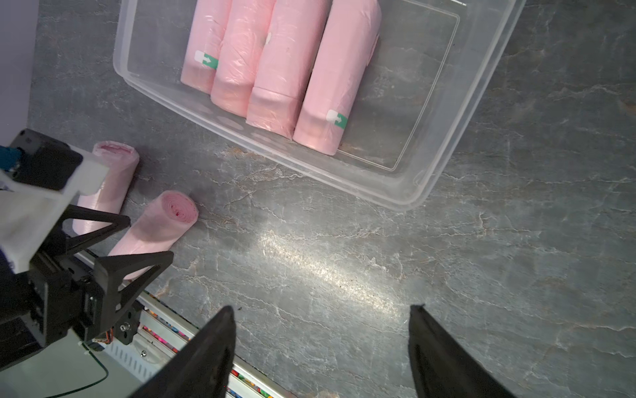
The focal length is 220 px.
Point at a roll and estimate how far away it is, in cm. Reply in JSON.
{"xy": [349, 39], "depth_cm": 18.5}
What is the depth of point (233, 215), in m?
0.289
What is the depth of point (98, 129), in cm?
34.6
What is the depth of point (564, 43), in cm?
18.6
